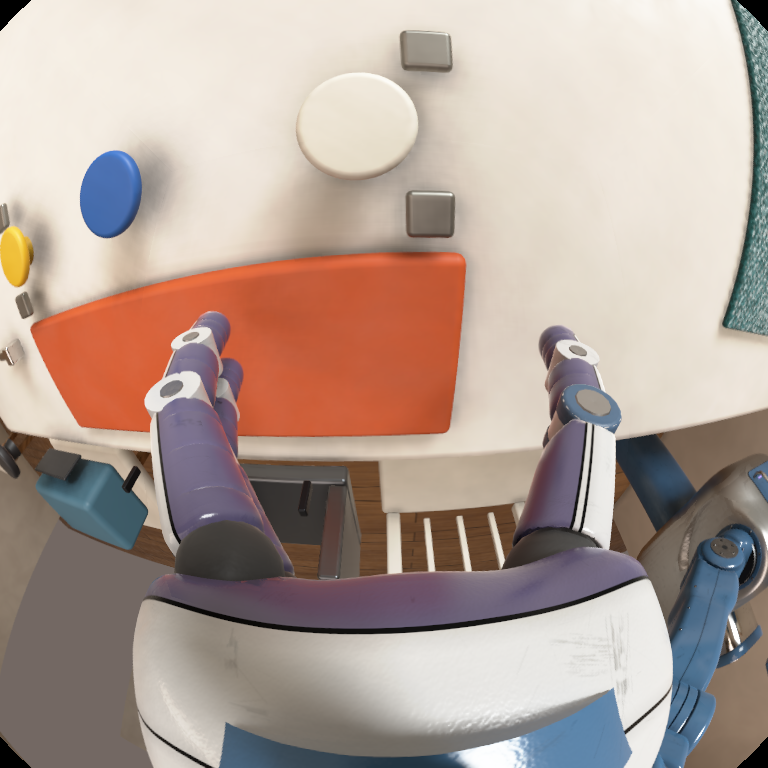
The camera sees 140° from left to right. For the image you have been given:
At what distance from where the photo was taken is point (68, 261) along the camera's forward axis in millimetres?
133

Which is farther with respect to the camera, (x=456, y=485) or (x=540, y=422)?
(x=456, y=485)

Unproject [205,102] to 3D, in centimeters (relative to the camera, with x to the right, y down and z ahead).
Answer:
(-9.1, -14.3, 9.5)

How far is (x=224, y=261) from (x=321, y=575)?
0.20 m

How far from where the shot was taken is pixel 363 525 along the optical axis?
5.735 feet

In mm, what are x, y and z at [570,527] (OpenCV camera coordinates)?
(35, 27, 48)

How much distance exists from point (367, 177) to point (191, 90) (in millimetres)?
119

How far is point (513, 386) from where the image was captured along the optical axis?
200mm

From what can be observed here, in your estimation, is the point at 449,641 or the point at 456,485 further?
the point at 456,485

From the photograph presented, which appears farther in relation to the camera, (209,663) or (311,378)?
(311,378)

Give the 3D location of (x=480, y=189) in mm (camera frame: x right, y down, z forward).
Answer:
(48, -96, 130)

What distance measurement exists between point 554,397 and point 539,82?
15.7 cm

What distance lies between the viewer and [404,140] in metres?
0.09

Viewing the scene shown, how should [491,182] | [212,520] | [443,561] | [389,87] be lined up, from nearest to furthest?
[212,520] < [389,87] < [491,182] < [443,561]

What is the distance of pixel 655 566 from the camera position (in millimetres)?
417

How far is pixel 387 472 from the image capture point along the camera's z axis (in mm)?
699

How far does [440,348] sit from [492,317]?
3.7 centimetres

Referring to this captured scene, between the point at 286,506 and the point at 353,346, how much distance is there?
0.550ft

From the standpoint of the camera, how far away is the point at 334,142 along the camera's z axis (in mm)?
94

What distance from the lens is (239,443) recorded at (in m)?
0.23

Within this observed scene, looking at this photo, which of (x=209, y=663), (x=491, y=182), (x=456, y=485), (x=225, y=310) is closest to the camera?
(x=209, y=663)

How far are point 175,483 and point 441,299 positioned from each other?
5.46 inches

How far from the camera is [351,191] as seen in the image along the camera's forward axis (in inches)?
5.18
